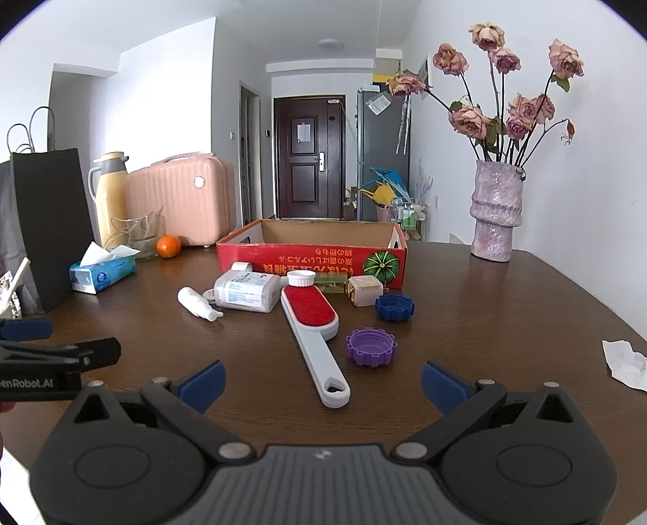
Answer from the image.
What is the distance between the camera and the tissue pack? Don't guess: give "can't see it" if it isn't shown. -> roughly 489 millimeters
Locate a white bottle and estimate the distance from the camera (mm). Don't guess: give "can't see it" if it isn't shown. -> (249, 291), 408 millimeters
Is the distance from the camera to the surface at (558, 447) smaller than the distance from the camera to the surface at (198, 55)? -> yes
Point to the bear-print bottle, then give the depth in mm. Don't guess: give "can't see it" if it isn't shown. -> can't see it
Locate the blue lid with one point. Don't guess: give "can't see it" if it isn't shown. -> (394, 307)
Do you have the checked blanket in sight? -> no
